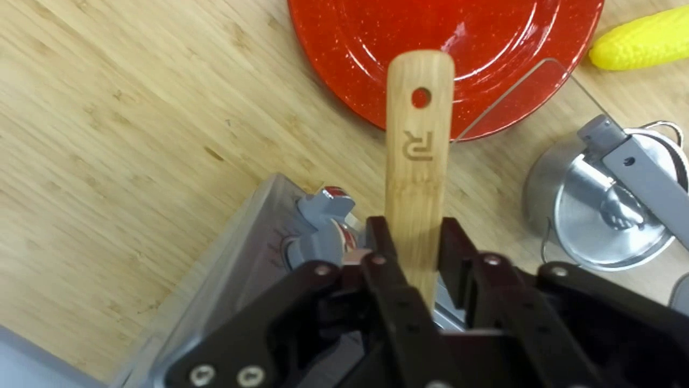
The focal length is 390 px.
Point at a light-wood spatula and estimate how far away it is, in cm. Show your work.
Position in the image: (420, 145)
Edges: (385, 179), (445, 183)
Size in the image = √((445 - 385)² + (183 - 179)²) = 60 px
Physical size ≈ 2.3 cm
Distance from the camera = focal length × physical size / size in the image = 390 × 2.3 / 60 = 14.9 cm
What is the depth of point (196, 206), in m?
0.350
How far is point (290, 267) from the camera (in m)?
0.172
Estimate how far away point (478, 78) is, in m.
0.344
